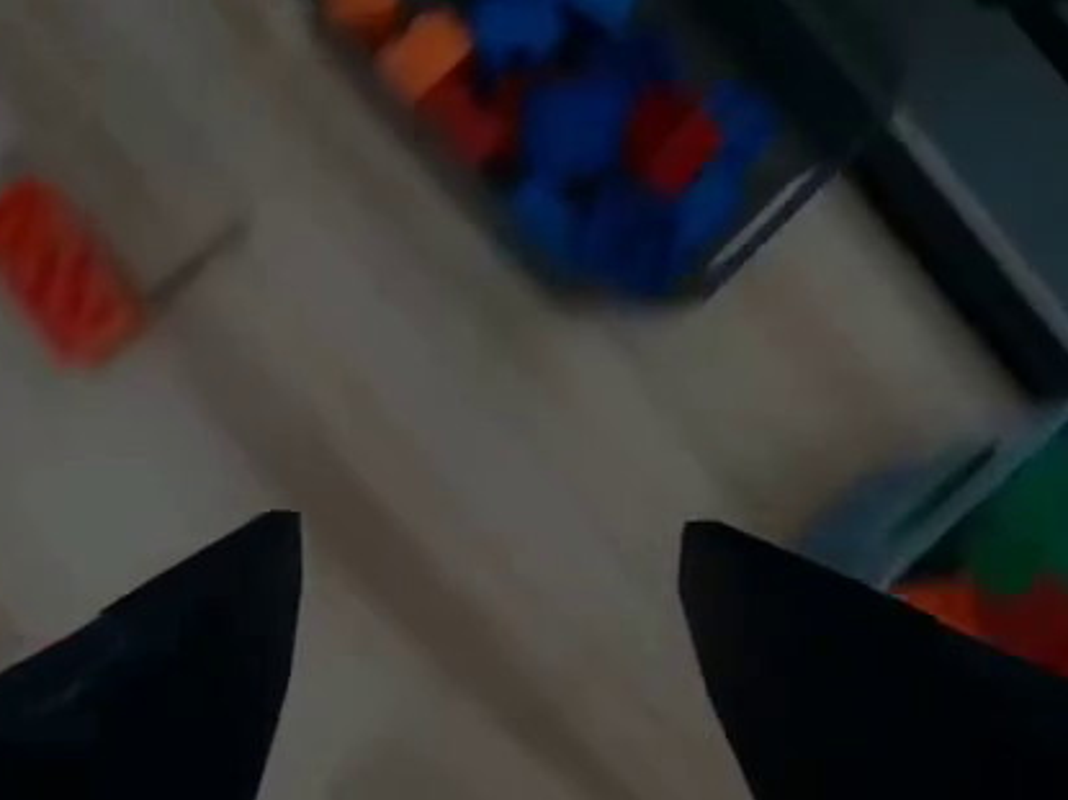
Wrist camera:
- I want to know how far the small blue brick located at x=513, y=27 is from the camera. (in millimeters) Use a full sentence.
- From where the picture was taken, the small blue brick located at x=513, y=27 is about 312 mm away.
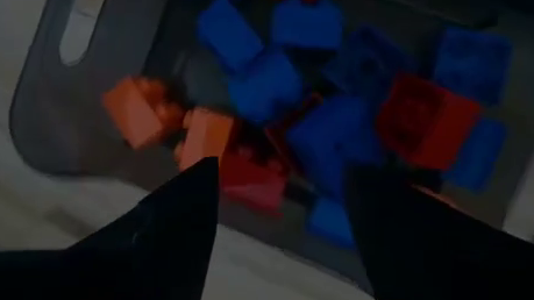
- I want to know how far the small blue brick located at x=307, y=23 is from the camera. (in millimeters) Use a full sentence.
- From where the picture was taken, the small blue brick located at x=307, y=23 is about 173 mm away.
